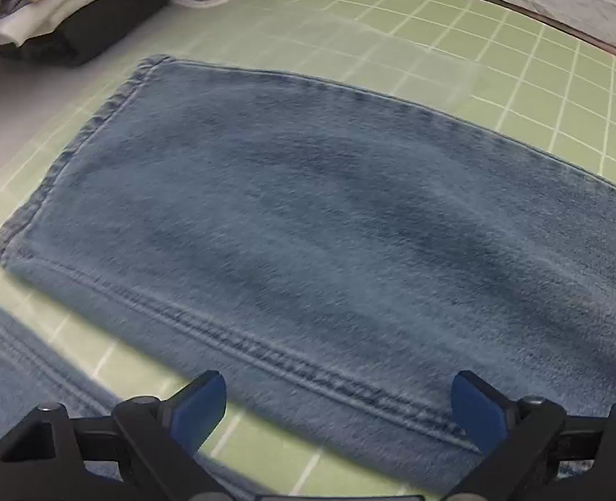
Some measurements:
What is the direct line distance between the surface at (362,353) and the surface at (596,37)?
a. 38.7 cm
b. 9.9 cm
c. 19.6 cm
Answer: a
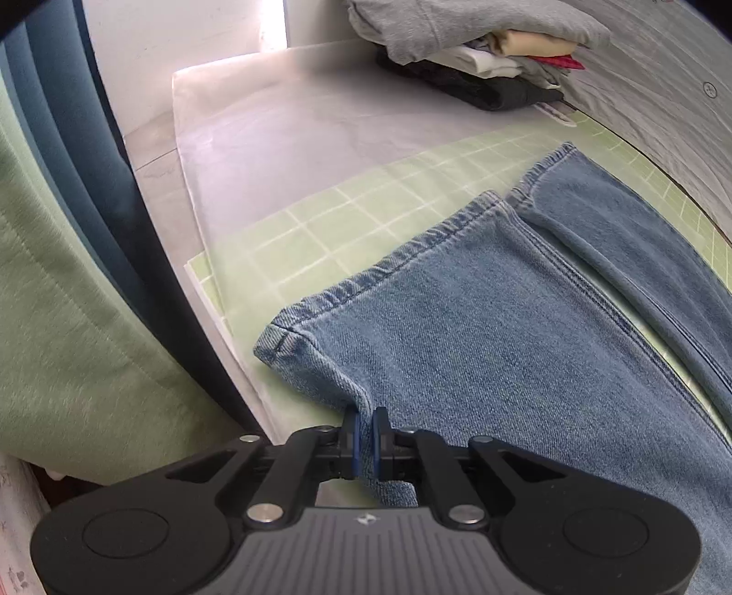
What is the direct line distance between the surface at (481,333) and the surface at (517,391)?
a. 4.1 cm
b. 8.0 cm
Answer: a
